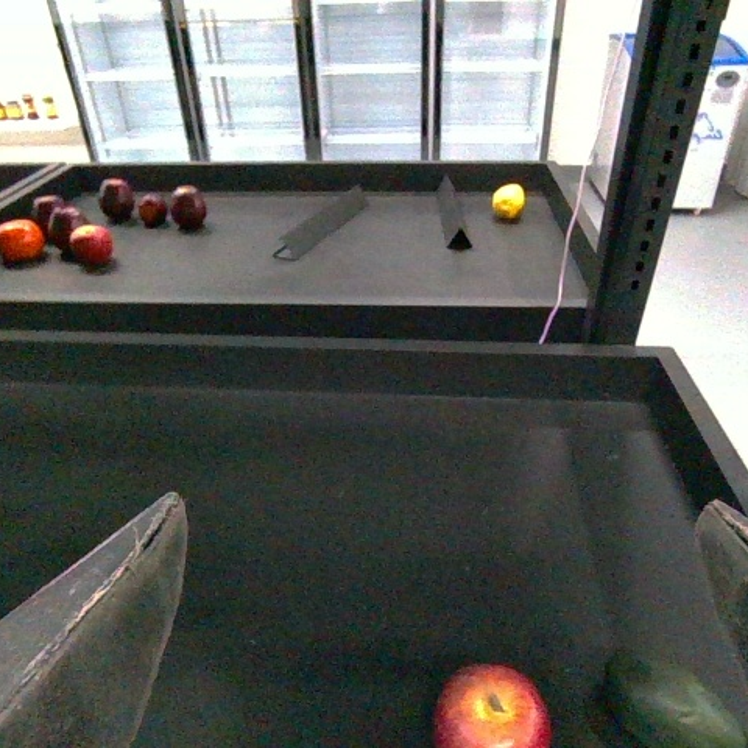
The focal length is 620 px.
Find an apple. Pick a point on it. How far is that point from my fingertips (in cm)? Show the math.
Where the fingertips would meet: pixel (438, 520), depth ≈ 10.0 cm
Apple: pixel (491, 708), depth ≈ 41.2 cm
Ahead = object depth - fingertip depth = 41.2 - 10.0 = 31.2 cm
Right of the fingertips ≈ 6.0 cm
Down from the fingertips ≈ 19.6 cm
Total distance = √(ahead² + right² + down²) = √(31.2² + 6.0² + 19.6²) = 37.3 cm
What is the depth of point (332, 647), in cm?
51.5
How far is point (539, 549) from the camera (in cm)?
60.6
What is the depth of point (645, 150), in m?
0.66
